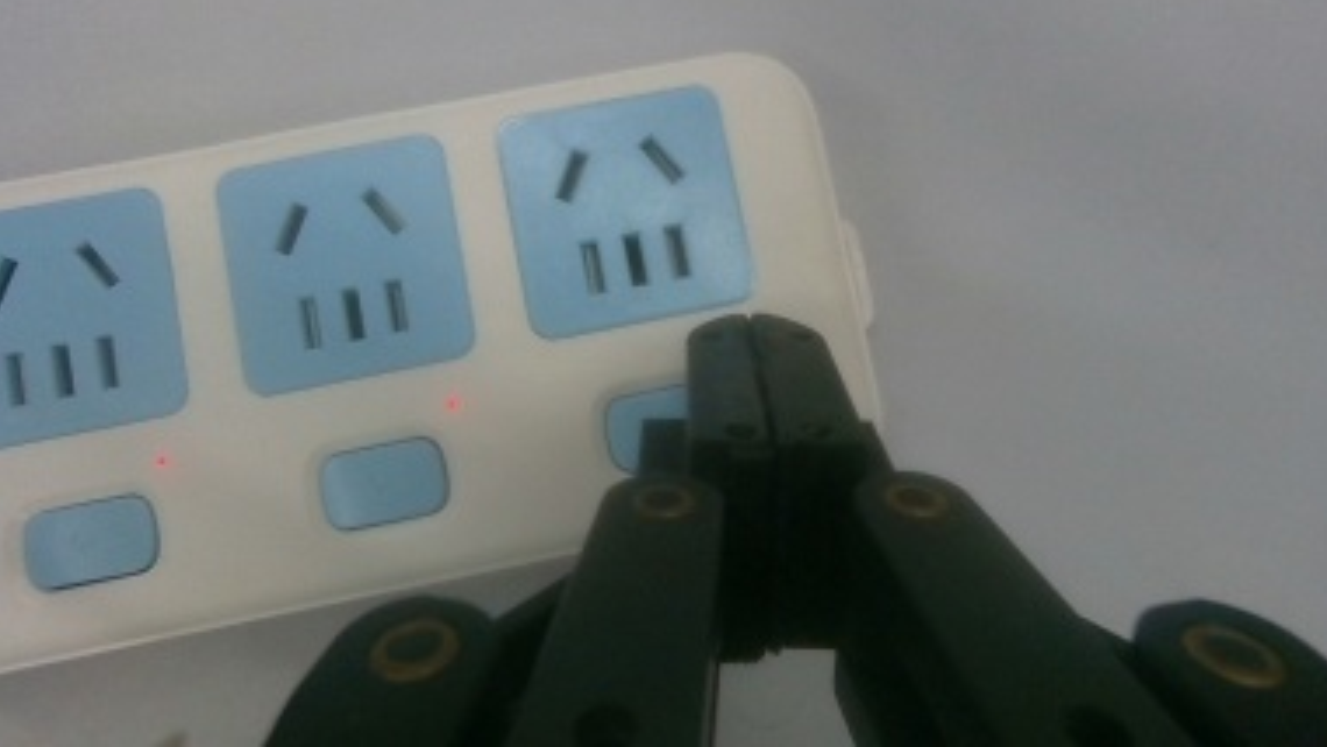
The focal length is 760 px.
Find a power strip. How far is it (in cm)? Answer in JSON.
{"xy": [312, 340], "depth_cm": 11.0}
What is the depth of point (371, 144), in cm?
11.3
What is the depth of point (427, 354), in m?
0.110
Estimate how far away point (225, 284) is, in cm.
11.0
